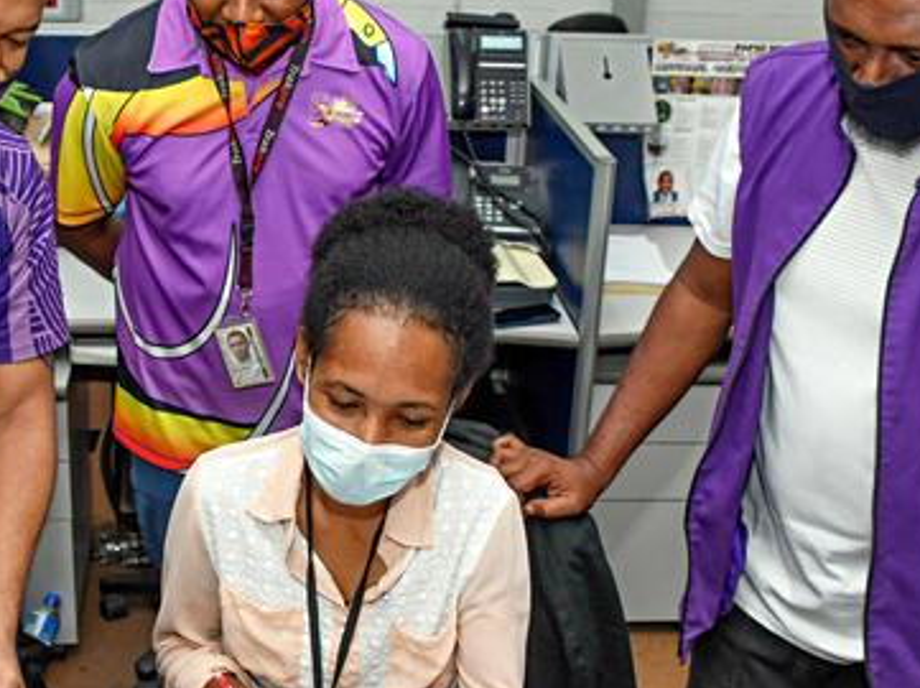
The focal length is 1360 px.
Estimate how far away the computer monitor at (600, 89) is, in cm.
313.1
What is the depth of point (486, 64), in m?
3.00
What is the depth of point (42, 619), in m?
2.77
